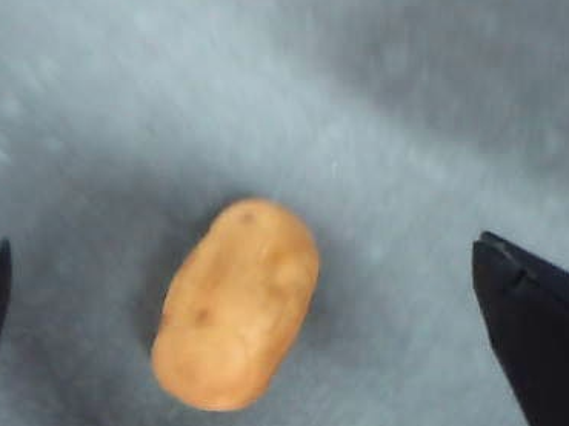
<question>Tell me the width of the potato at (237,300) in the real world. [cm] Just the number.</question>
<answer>5.7</answer>
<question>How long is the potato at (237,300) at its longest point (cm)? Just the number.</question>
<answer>9.3</answer>
